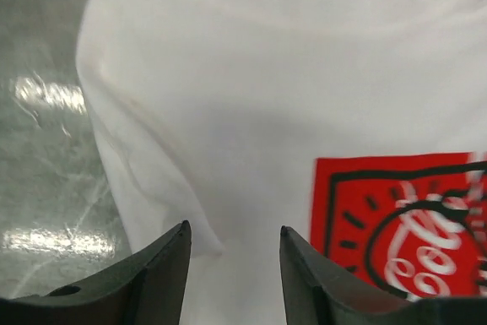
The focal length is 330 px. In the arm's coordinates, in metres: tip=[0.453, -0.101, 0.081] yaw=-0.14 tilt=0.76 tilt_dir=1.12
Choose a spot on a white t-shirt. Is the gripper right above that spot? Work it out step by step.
White t-shirt: at (219, 89)
Going straight down, the gripper lands at: (209, 203)
Error right in the picture ≈ 0.006 m
Error up in the picture ≈ 0.072 m
Picture right, in the arm's axes = (cos(yaw), sin(yaw)) = (cos(-0.14), sin(-0.14)) = (0.990, -0.140)
Picture up, in the arm's axes = (-sin(yaw), cos(yaw)) = (0.140, 0.990)
Move = error right · picture right + error up · picture up = 0.006 · (0.990, -0.140) + 0.072 · (0.140, 0.990) = (0.016, 0.070) m
New position = tip + move = (0.453, -0.101) + (0.016, 0.070) = (0.469, -0.031) m
Distance to move = √(0.016² + 0.070²) = 0.072 m
Lined up (within 0.02 m)? 0.072 ≥ 0.02, so no
